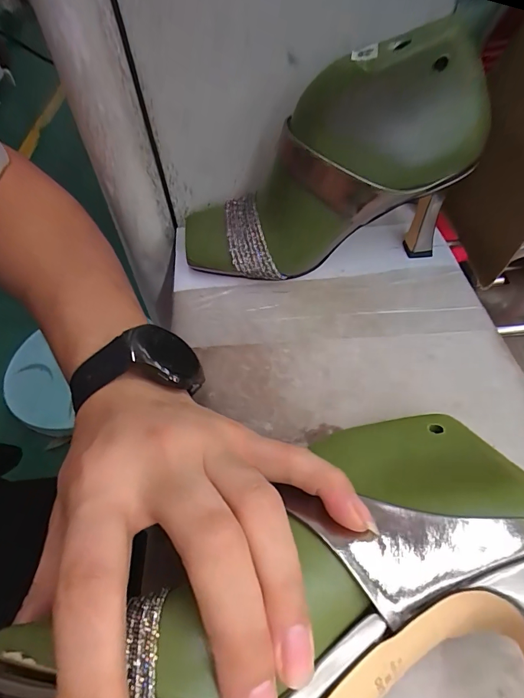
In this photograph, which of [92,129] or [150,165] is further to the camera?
[150,165]

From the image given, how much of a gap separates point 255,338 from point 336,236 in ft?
0.325

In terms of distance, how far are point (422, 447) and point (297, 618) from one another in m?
0.112

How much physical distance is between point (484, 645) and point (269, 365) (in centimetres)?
18.8

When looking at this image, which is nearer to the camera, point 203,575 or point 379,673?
point 203,575

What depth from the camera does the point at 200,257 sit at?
1.105 ft

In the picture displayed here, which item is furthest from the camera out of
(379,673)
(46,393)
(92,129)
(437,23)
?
(46,393)

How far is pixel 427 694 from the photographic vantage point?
173 mm

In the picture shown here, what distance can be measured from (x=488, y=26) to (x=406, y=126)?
132 millimetres

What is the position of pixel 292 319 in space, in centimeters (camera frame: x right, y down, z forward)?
(2.4, -2.3, 31.2)

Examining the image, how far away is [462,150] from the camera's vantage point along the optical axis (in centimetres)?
27.0

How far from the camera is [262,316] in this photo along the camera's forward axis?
0.316m

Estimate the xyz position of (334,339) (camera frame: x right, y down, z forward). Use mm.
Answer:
(54, -7, 297)

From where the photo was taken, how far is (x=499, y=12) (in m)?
0.288

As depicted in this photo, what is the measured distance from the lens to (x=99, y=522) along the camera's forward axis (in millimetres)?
135

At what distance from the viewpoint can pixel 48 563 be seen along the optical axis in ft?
0.575

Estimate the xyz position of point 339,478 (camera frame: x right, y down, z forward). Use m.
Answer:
(0.032, 0.054, 0.166)

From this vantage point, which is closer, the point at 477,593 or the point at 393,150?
the point at 477,593

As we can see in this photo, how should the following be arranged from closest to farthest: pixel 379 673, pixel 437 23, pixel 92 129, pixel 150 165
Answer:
1. pixel 379 673
2. pixel 437 23
3. pixel 92 129
4. pixel 150 165

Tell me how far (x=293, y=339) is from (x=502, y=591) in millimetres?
191

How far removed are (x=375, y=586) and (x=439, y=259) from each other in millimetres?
278

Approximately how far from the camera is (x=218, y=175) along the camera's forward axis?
1.232 feet

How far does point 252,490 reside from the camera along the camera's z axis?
14.4 centimetres
